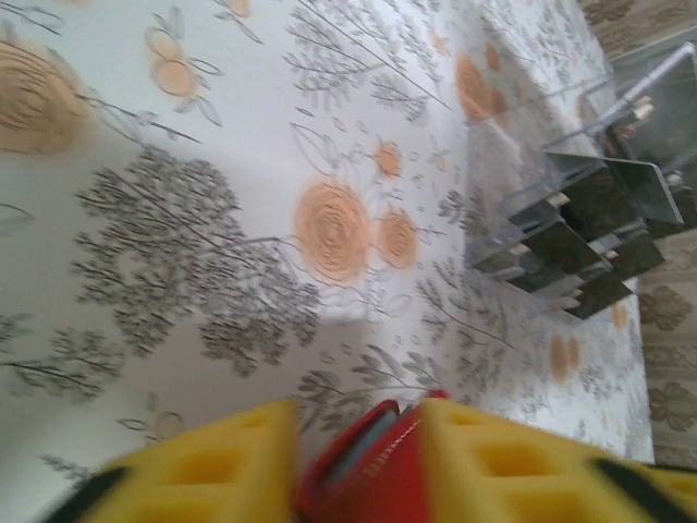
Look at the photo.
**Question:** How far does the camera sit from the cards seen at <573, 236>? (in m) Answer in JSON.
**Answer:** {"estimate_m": 0.237}

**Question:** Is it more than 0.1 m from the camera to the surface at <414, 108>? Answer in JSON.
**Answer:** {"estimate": true}

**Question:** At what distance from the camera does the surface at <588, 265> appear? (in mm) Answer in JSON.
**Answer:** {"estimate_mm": 273}

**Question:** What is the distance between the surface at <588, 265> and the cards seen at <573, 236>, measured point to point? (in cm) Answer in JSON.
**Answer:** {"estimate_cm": 5.0}

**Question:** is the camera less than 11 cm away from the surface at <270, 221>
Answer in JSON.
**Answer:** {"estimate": false}

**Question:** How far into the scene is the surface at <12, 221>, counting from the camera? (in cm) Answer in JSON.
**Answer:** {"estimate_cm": 9.6}

